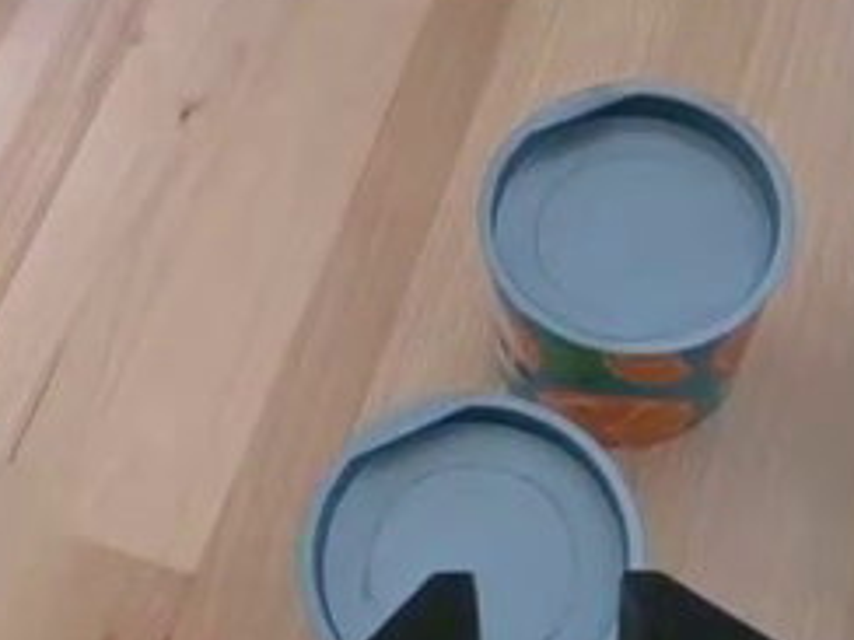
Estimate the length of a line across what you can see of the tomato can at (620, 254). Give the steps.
Actual span ~ 6.3 cm
Endpoints: (485, 190), (758, 319)
Span in the image = sqrt((758 - 485)**2 + (319 - 190)**2) = 302 px
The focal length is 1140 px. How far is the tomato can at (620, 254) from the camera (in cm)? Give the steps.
Distance = focal length * actual span / span in the image = 1140 * 6.3 / 302 = 23.8 cm
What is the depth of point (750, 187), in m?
0.242
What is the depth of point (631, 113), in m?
0.250
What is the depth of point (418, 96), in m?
0.371
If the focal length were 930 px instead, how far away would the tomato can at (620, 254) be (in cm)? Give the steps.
Distance = focal length * actual span / span in the image = 930 * 6.3 / 302 = 19.4 cm
